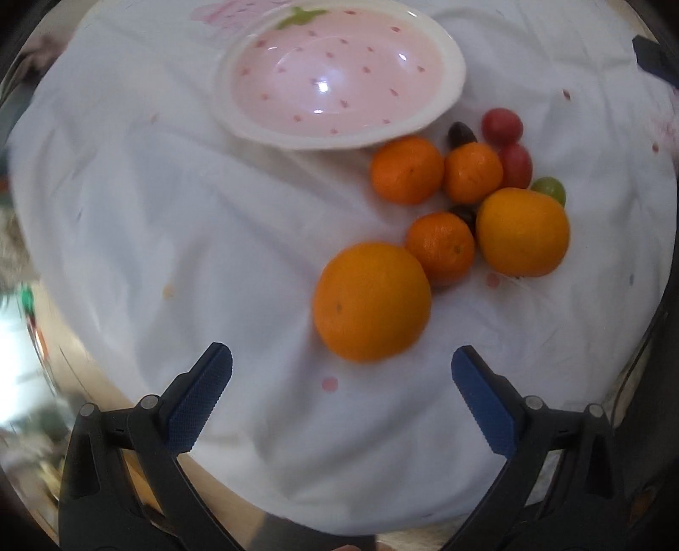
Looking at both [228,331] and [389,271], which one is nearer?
[389,271]

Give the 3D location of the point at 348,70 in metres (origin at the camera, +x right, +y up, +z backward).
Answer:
(0.007, 0.165, -0.167)

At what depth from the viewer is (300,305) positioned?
15.3 centimetres

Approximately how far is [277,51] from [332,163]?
0.14 meters

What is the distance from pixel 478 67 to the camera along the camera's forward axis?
0.15 metres

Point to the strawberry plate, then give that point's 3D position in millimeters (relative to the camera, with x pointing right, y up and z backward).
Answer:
[450, 64], at (86, 162, -142)

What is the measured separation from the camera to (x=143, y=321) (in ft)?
0.49

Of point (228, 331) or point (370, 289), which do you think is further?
point (228, 331)

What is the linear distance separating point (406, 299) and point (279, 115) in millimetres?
158

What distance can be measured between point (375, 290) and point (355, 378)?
0.214 ft

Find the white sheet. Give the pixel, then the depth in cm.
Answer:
(170, 204), 15.7 cm

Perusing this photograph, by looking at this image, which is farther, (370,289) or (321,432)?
(321,432)

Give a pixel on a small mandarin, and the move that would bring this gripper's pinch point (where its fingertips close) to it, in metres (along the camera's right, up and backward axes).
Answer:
[440,248], offset (0.054, 0.047, -0.003)

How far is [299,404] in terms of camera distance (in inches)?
5.80

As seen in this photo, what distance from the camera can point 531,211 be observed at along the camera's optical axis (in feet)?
0.37

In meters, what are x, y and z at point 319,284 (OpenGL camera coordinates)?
(-0.011, -0.007, -0.140)

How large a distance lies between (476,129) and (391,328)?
0.16 meters

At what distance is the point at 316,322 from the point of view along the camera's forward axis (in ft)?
0.45

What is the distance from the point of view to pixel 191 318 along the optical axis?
0.15 metres

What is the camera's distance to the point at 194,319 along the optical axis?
0.498 ft
